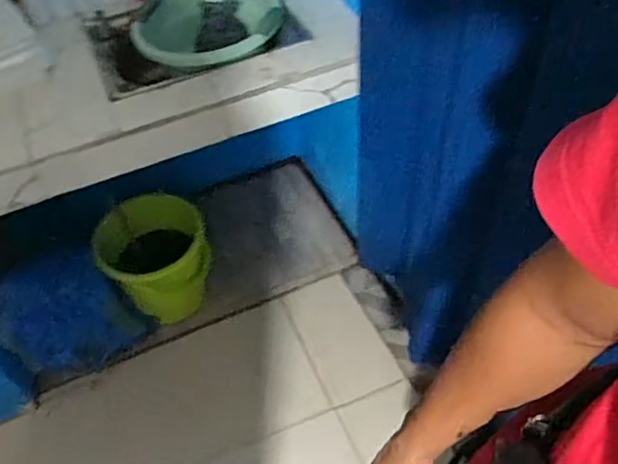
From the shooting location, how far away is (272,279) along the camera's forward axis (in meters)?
1.890

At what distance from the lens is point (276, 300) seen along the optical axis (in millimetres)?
1860

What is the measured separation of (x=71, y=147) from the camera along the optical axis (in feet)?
3.729

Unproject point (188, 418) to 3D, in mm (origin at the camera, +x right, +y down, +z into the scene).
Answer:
(-352, 543, 1690)

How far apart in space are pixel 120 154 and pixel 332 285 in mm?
882

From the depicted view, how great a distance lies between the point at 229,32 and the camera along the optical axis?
4.462 feet

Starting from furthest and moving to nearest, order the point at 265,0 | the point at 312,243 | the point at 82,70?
the point at 312,243
the point at 265,0
the point at 82,70

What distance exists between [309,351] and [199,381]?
0.346 meters

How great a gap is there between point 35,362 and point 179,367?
0.410m

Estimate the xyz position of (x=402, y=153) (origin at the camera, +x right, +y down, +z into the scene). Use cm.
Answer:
(20.8, -17.6, 133.1)

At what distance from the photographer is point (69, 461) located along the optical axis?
1.586 metres

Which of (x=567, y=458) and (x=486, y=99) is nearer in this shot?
(x=567, y=458)

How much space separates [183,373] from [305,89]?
0.963 m

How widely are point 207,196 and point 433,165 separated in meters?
0.971

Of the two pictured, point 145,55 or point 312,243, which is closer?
point 145,55

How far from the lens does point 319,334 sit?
1.763 metres

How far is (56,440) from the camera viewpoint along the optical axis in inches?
63.34

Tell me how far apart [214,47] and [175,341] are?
910mm

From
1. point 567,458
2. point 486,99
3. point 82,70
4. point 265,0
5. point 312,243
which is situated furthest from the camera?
point 312,243

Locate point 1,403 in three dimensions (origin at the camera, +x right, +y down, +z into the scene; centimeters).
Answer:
(-84.9, 47.4, 156.7)

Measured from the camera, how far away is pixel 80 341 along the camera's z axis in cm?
164.5

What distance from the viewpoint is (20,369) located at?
61.48 inches
